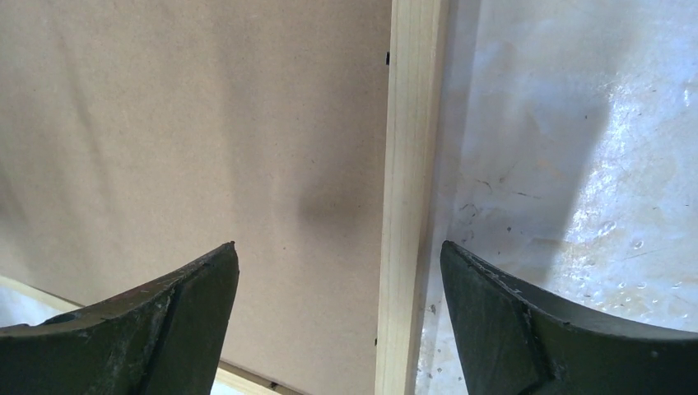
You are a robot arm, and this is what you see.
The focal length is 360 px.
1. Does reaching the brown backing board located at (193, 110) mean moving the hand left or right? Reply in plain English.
Easy: left.
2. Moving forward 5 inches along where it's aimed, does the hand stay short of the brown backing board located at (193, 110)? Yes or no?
No
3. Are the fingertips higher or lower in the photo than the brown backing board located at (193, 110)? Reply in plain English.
In the photo, the fingertips appear lower than the brown backing board located at (193, 110).
